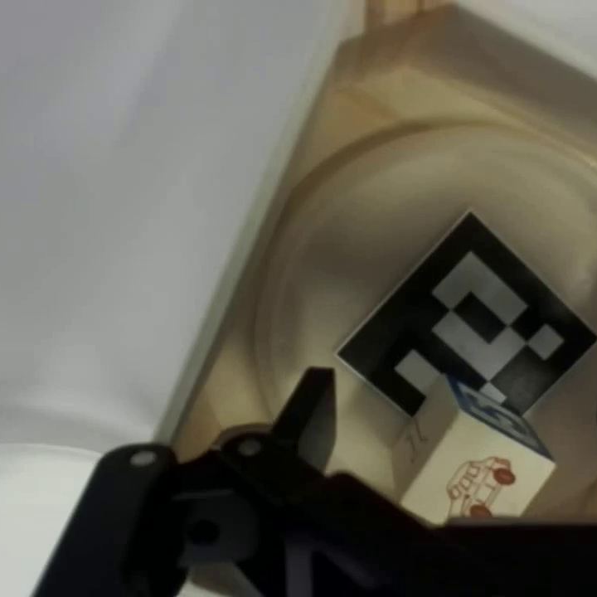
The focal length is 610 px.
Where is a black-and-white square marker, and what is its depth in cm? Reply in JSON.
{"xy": [472, 322], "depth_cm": 16.8}
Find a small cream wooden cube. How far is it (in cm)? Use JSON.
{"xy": [472, 458], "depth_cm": 14.8}
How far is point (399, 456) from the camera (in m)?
0.164
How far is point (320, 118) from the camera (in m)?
0.157
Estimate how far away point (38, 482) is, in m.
0.176
